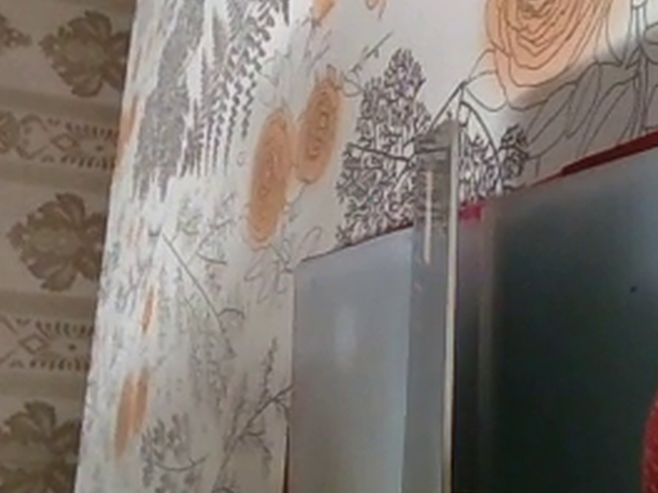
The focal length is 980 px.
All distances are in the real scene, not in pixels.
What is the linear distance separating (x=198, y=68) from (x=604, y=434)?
0.33m

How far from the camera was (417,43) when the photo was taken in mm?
190

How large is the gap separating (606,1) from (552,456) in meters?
0.06

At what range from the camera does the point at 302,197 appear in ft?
0.81

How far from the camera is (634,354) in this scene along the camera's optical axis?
0.309ft

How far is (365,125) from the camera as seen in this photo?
212mm

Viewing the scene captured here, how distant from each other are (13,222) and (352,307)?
22.48 inches

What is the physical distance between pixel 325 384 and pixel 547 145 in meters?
0.05

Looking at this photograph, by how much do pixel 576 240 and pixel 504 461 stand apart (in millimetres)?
29

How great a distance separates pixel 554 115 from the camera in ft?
0.45

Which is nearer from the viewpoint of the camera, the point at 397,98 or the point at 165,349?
the point at 397,98

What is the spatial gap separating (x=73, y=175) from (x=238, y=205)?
417 mm

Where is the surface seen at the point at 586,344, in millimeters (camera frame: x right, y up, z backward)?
(27, -10, -102)

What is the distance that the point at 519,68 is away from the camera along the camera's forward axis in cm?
14.9

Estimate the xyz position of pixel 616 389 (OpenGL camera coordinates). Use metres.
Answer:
(0.029, -0.014, -0.097)

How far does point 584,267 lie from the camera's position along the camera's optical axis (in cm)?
10.4

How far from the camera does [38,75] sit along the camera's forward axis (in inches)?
27.80

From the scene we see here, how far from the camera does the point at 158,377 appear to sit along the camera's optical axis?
1.286 feet

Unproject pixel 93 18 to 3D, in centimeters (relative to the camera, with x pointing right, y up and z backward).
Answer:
(-17.2, 16.9, -72.9)
